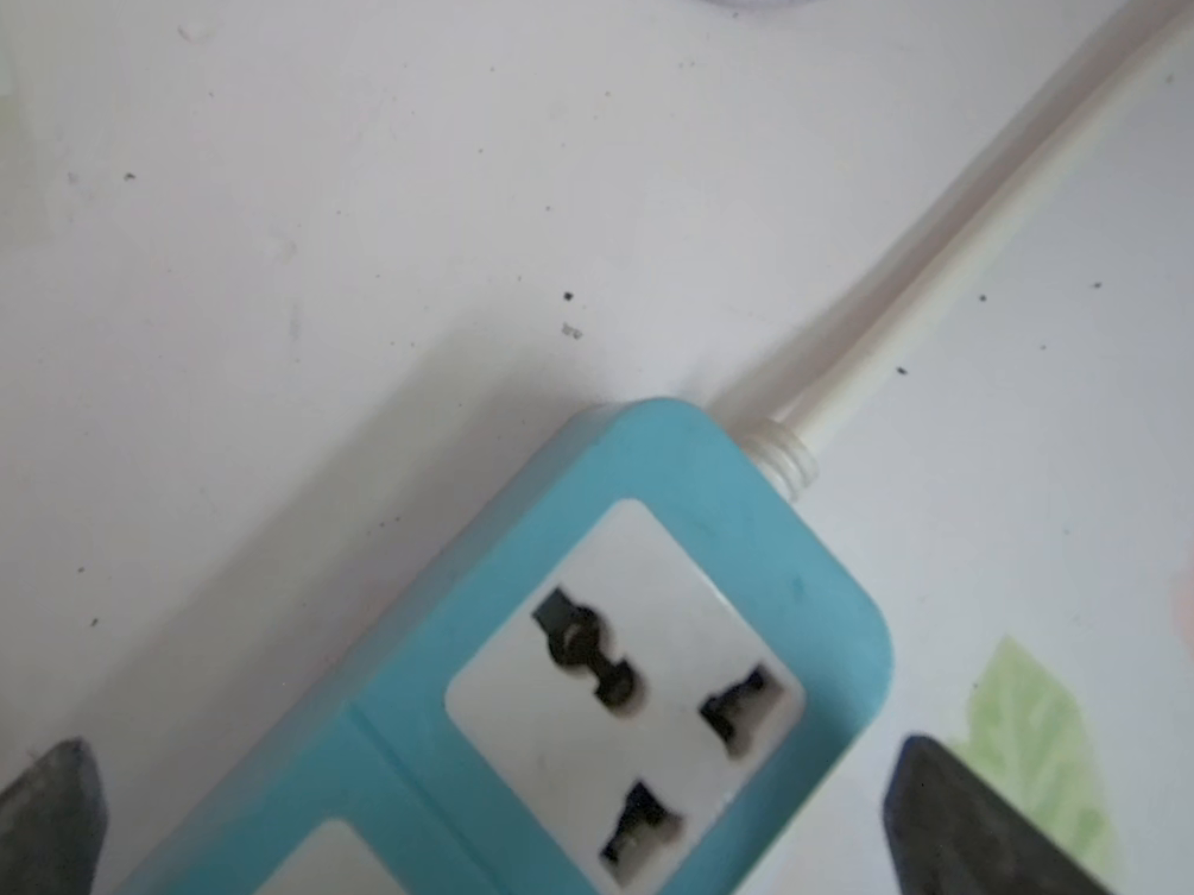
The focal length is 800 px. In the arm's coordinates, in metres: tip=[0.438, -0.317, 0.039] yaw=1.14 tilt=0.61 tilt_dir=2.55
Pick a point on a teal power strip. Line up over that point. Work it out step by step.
Teal power strip: at (625, 710)
Where the gripper would land: (503, 776)
Gap right in the image ≈ 0.015 m
Gap up in the image ≈ 0.007 m
Image right, in the arm's axes = (cos(yaw), sin(yaw)) = (cos(1.14), sin(1.14)) = (0.418, 0.909)
Image up, in the arm's axes = (-sin(yaw), cos(yaw)) = (-0.909, 0.418)
Move = gap right · image right + gap up · image up = 0.015 · (0.418, 0.909) + 0.007 · (-0.909, 0.418) = (0.000, 0.017) m
New position = tip + move = (0.438, -0.317) + (0.000, 0.017) = (0.438, -0.300) m
Distance to move = √(0.000² + 0.017²) = 0.017 m
Already lined up (within 0.02 m)? 0.017 < 0.02, so yes
